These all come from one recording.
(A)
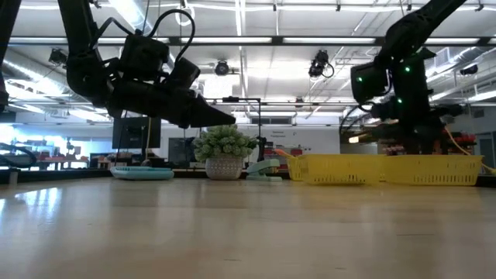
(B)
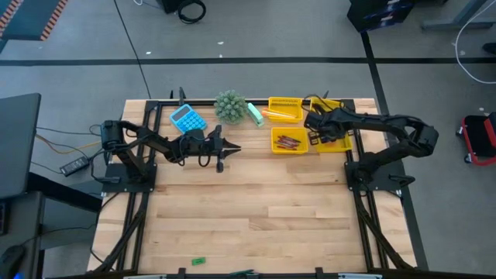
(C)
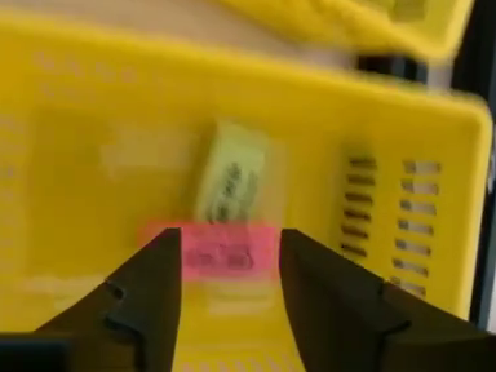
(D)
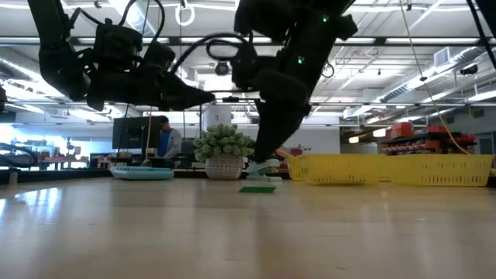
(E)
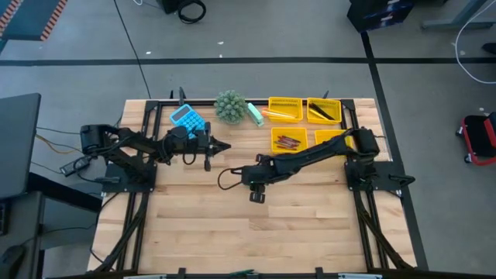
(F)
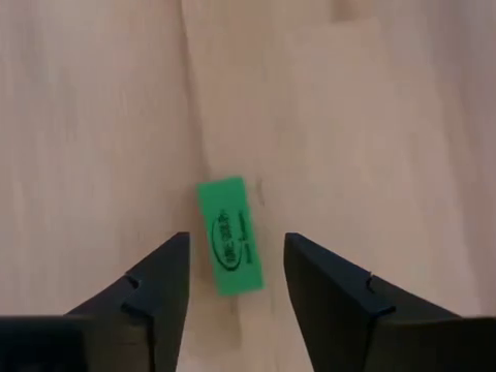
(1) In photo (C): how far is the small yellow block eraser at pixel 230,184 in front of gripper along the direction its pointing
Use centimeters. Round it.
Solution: 5cm more.
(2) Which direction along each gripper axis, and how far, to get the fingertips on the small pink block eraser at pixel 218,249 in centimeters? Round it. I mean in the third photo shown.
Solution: Go 0cm left, 2cm down and 3cm forward.
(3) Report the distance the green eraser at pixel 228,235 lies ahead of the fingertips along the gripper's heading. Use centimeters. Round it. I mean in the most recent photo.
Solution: Approx. 3cm.
